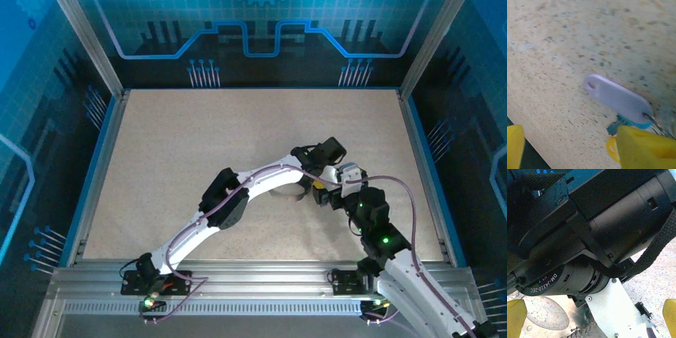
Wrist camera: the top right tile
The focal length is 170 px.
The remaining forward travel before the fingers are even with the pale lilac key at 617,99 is 2.1 centimeters.
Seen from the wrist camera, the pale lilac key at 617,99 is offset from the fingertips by 3.1 centimeters to the right.
